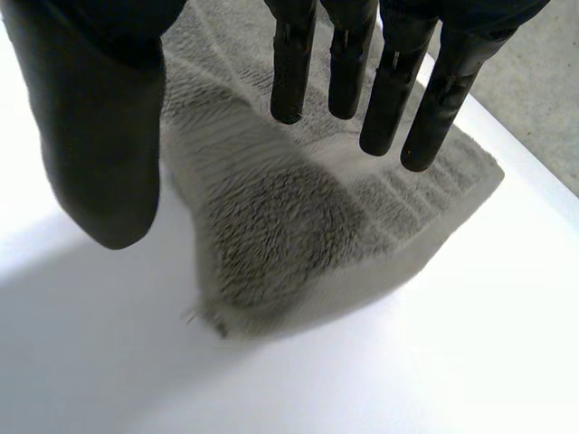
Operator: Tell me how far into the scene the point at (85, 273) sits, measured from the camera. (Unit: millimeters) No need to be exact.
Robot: 215 mm.
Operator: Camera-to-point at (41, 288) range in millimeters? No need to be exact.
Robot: 204 mm.
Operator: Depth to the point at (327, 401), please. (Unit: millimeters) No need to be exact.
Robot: 232 mm.
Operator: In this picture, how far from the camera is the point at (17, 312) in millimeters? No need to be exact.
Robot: 195 mm.
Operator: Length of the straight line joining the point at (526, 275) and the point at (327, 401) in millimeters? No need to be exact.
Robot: 265 mm.
